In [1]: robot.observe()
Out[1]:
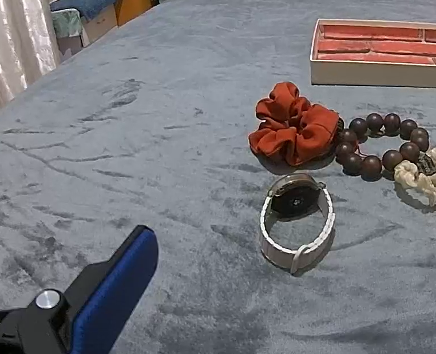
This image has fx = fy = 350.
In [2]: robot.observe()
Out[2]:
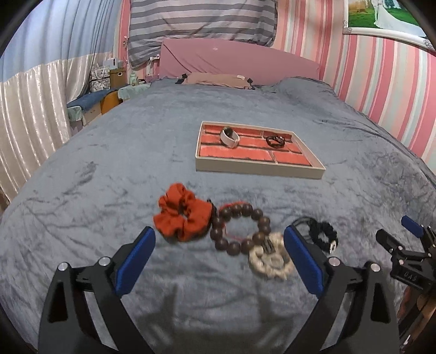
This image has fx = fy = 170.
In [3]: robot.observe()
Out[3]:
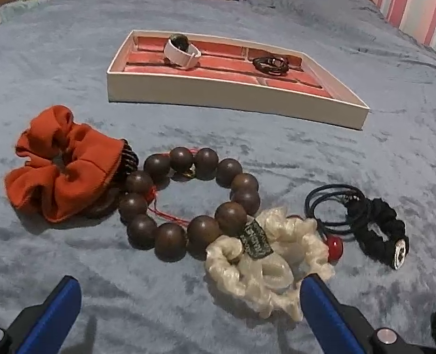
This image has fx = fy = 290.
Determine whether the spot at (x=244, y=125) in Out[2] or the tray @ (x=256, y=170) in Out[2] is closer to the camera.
The tray @ (x=256, y=170) in Out[2]

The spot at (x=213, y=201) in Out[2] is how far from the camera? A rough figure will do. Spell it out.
Thirty-one centimetres

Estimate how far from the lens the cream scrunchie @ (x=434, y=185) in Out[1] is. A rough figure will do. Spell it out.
Twenty-six centimetres

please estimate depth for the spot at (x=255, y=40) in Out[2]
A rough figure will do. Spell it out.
One hundred forty-seven centimetres

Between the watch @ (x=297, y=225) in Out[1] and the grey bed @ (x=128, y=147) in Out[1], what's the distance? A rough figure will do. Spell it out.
Twenty-two centimetres

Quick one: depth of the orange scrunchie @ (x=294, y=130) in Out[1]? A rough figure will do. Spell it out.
Thirty-one centimetres

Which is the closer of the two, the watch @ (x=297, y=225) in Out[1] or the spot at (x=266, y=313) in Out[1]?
The spot at (x=266, y=313) in Out[1]

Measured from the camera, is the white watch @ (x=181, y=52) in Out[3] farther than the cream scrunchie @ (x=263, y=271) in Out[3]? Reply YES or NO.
YES

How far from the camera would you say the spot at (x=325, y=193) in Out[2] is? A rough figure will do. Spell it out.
Thirty-six centimetres

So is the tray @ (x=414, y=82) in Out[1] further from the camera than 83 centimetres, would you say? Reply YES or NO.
NO

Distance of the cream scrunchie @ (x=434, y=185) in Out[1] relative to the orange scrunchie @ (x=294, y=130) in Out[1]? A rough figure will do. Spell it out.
Fourteen centimetres

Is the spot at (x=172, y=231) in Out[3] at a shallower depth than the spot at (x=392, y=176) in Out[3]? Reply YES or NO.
YES

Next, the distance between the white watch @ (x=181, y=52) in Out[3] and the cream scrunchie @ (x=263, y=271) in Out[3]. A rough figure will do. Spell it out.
Thirty-three centimetres

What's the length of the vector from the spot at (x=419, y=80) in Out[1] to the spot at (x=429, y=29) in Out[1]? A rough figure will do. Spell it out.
Twenty-five centimetres

